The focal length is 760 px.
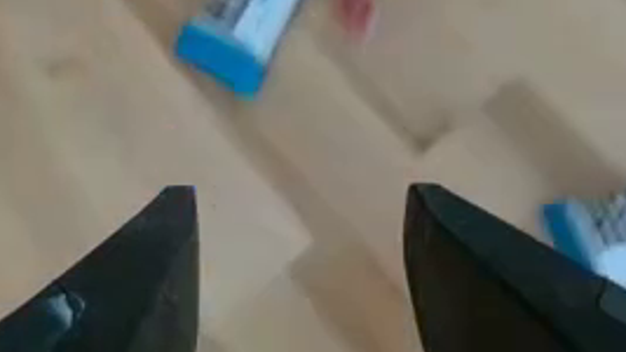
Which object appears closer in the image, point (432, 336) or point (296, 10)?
point (432, 336)

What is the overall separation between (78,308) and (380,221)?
0.188 m

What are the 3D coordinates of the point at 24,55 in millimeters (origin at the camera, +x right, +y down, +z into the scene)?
(-105, -44, 268)

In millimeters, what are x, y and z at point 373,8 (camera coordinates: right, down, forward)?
(21, -58, 261)

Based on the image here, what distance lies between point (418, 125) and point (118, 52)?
10.8 centimetres

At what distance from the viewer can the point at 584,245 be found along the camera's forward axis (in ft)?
0.762

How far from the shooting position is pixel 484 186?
25.2 cm

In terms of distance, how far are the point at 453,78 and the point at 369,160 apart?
39mm

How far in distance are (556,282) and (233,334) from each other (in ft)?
0.597

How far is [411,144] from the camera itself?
255mm

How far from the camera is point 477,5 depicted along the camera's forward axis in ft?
0.852

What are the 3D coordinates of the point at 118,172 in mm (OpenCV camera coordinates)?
(-67, -1, 260)

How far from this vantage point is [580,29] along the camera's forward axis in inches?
10.09

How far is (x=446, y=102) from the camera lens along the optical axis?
256mm

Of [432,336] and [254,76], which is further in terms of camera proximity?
[254,76]

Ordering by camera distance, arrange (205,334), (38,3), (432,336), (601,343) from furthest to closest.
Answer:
1. (38,3)
2. (205,334)
3. (432,336)
4. (601,343)

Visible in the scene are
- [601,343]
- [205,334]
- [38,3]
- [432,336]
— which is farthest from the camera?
[38,3]

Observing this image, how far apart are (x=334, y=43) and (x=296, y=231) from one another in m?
0.065

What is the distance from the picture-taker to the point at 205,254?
25.4 cm

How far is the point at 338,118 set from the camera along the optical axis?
258mm

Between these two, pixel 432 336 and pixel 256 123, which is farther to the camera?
pixel 256 123

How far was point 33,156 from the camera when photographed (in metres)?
0.263

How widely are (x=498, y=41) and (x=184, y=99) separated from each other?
0.354 ft
